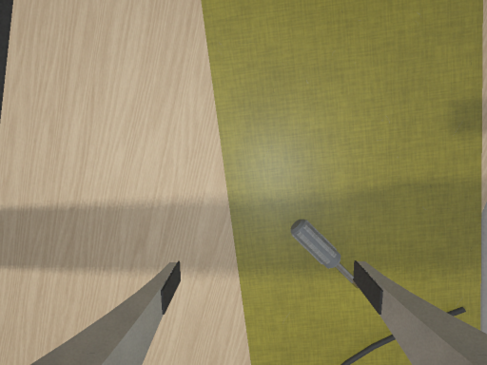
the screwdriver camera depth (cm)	27.4
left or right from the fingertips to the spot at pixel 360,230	right
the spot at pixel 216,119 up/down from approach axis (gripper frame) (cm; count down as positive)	-9.9
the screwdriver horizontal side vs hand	right
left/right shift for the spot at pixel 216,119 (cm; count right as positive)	-4.6
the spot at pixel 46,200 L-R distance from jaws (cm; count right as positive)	-24.7
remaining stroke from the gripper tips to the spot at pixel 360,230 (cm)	13.8
